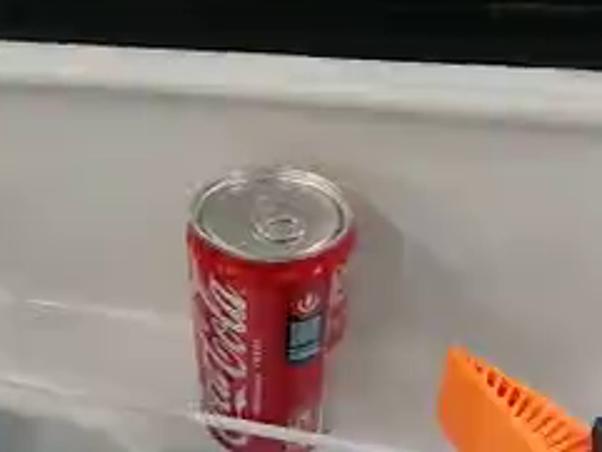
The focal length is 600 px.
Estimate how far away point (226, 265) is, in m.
0.18
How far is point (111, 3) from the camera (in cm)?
19.9
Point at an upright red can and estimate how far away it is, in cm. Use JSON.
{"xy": [263, 323], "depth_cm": 19.0}
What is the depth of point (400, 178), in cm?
21.2
